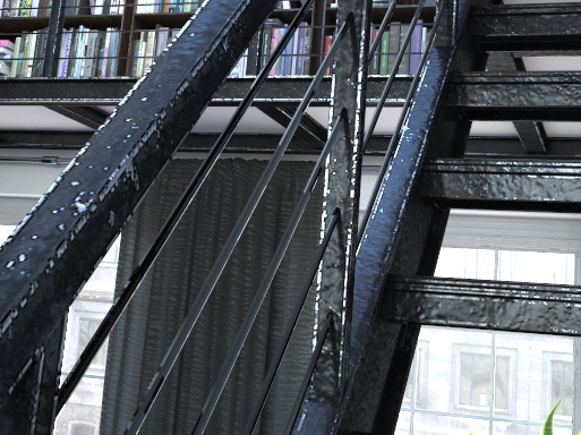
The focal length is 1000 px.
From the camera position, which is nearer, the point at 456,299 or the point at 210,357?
the point at 456,299

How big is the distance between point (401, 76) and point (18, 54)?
2.13 m

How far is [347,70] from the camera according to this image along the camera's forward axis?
103 centimetres

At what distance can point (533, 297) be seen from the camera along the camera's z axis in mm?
1142

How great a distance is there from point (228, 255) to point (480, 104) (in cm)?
93

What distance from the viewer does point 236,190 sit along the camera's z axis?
4359 mm

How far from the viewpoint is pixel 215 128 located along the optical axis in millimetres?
4373

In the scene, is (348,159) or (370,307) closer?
(348,159)

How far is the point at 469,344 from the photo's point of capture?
166 inches

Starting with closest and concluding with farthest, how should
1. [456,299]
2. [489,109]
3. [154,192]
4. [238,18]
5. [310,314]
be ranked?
[238,18], [456,299], [489,109], [310,314], [154,192]

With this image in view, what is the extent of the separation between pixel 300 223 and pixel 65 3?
4.34 ft

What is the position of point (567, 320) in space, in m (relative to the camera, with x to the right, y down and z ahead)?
(0.31, 0.11, 1.14)

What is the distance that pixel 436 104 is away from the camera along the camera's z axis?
142 centimetres

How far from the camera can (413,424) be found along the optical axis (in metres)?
4.23

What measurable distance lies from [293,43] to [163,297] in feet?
4.04

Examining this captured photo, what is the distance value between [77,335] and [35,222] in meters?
4.39

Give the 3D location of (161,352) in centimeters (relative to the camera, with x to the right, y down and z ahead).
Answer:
(-55, 57, 438)

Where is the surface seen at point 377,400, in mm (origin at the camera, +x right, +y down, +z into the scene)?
(100, 209, 1191)

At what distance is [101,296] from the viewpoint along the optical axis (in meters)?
4.77

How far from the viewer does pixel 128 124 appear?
1.90 ft

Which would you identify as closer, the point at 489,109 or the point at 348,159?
the point at 348,159

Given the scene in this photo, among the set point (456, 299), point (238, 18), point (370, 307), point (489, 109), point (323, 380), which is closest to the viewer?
point (238, 18)

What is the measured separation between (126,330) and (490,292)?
135 inches
